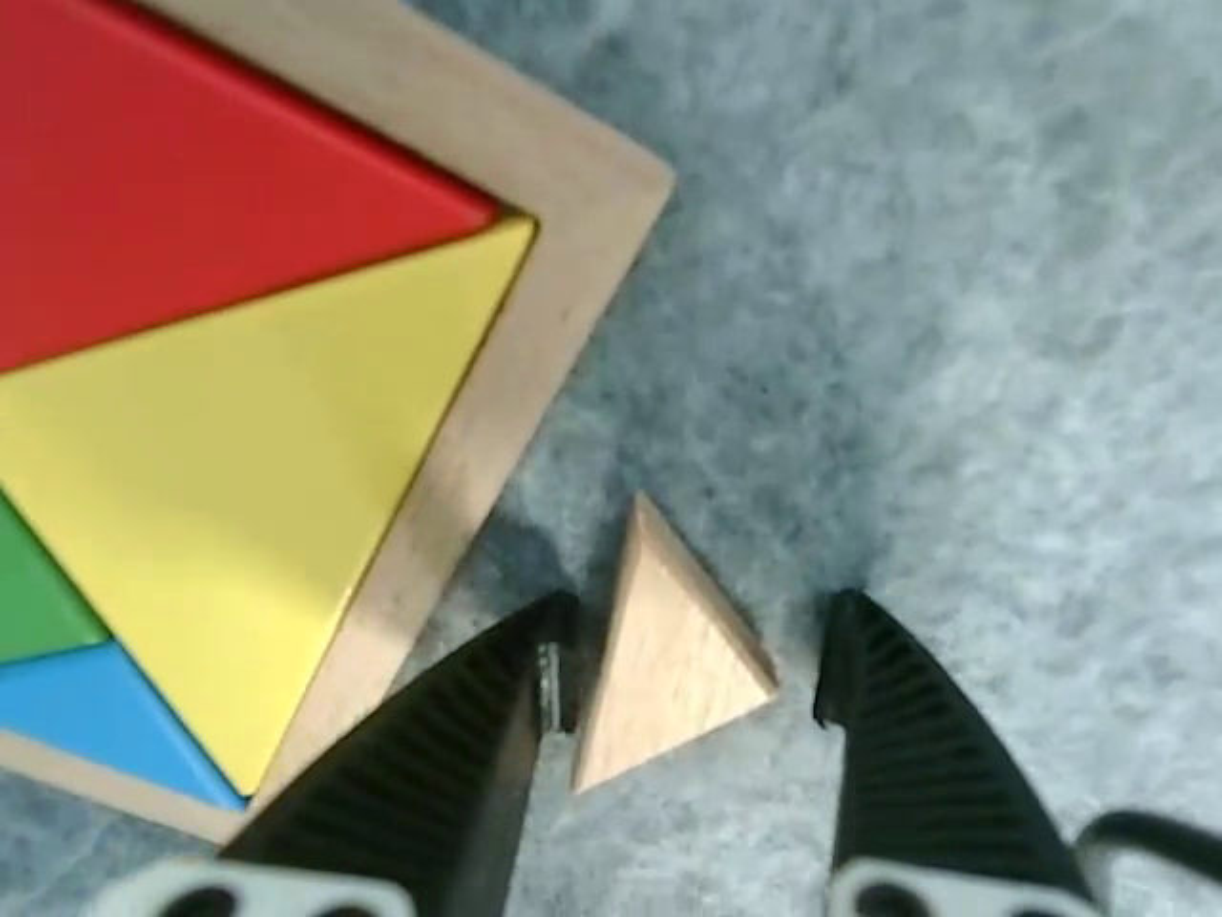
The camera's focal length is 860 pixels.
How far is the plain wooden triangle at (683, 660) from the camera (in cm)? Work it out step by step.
Actual size ≈ 2.4 cm
Edge pixels: (607, 642), (776, 682)
Apparent size = sqrt((776 - 607)^2 + (682 - 642)^2) = 174 px
Depth = focal length * actual size / apparent size = 860 * 2.4 / 174 = 11.9 cm
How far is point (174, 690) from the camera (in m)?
0.117
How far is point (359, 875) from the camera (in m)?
0.078
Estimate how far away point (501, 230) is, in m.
0.084
